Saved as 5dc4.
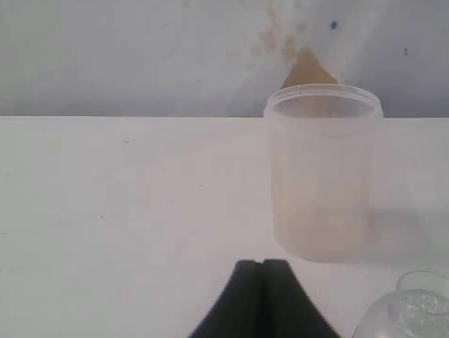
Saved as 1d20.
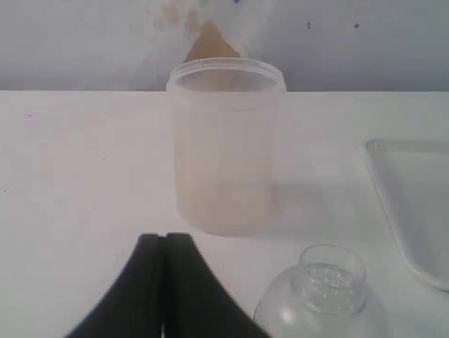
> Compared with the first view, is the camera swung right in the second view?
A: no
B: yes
B
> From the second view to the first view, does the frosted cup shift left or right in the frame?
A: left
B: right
B
